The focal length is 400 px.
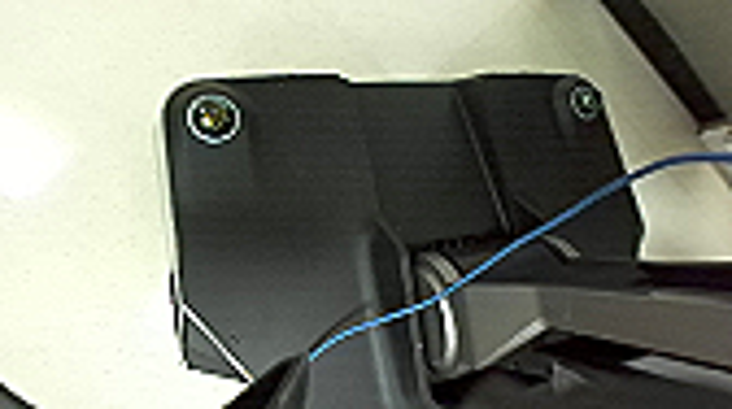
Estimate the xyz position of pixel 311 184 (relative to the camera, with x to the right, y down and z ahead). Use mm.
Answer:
(-61, -22, 445)

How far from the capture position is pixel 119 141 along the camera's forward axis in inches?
25.28

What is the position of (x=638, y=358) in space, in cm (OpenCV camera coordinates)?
(18.9, 10.8, 27.4)

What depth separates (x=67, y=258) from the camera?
0.606 meters

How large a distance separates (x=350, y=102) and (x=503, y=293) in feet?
0.942

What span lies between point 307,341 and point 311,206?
142 mm

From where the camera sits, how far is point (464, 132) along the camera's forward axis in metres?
0.572

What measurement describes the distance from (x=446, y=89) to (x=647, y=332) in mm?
453

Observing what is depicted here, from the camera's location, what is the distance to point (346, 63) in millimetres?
807

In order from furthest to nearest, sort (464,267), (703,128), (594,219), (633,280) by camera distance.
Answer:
1. (703,128)
2. (594,219)
3. (464,267)
4. (633,280)

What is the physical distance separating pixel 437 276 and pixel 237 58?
585 mm

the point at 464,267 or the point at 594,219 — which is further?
the point at 594,219

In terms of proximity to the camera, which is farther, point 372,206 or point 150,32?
point 150,32

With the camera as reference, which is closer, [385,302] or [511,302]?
[511,302]

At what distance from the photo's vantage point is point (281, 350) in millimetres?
394

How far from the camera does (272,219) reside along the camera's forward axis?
42.6cm

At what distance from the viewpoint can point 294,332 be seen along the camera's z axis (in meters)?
0.401

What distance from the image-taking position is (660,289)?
8.47 inches

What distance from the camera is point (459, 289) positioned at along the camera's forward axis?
1.160ft

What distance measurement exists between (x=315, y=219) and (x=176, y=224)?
0.141 m

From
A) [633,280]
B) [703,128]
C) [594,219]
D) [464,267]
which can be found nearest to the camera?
[633,280]

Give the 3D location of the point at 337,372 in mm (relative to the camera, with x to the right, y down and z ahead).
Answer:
(-28, 168, 396)

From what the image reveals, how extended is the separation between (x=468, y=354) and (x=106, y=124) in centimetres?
64.1
